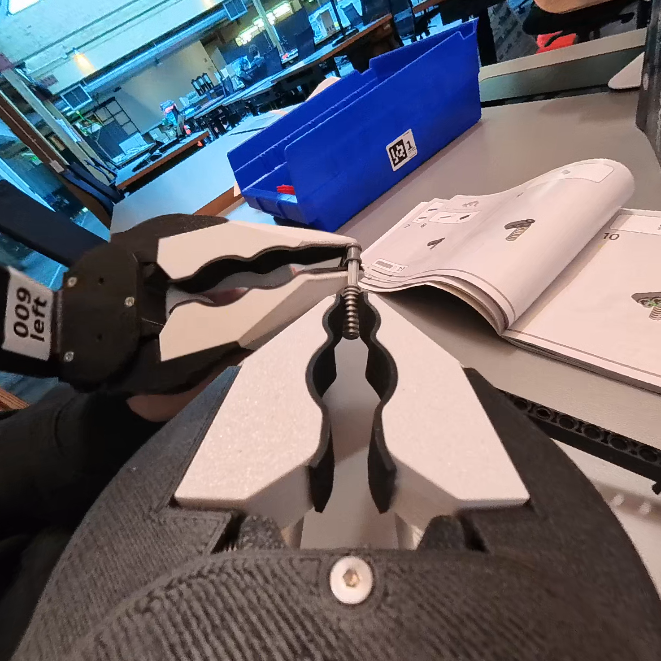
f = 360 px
Operator: Say the depth of the grey table at (527,121).
a. 39 centimeters b. 26 centimeters
Robot: a
Operator: How far away does point (215,122) sit from the point where this was shot?
a. 1012 centimeters b. 2113 centimeters c. 485 centimeters d. 4411 centimeters
Robot: c
Operator: Let me know the depth of point (189,324).
a. 17 centimeters b. 36 centimeters c. 4 centimeters d. 8 centimeters
Robot: a
Operator: Estimate the true distance between the open instruction booklet at (573,270) and point (189,324).
a. 11 centimeters b. 6 centimeters c. 22 centimeters
Robot: c
Operator: What depth does the camera see point (440,389) at?
a. 4 centimeters b. 9 centimeters
Robot: b
Operator: Depth reading at the long black beam at (597,443)?
a. 17 centimeters b. 9 centimeters c. 12 centimeters d. 24 centimeters
Robot: c
